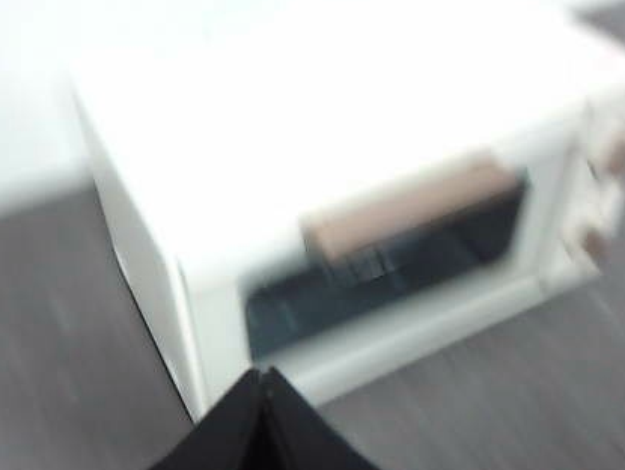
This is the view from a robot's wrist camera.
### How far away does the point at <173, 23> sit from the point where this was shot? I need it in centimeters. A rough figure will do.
About 67 cm.

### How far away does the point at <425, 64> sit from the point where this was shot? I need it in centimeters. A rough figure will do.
About 49 cm.

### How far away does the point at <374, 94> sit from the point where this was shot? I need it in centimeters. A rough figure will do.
About 47 cm.

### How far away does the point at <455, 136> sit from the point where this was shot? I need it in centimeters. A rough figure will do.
About 43 cm.

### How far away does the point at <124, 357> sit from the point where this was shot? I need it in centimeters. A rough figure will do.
About 56 cm.

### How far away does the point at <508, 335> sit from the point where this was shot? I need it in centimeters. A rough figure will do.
About 58 cm.

